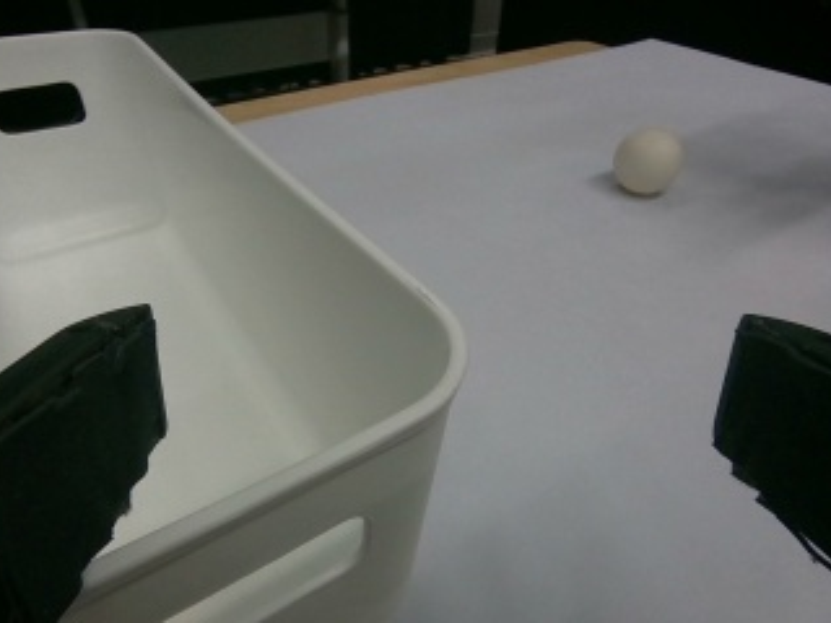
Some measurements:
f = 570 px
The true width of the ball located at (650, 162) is 0.038 m.
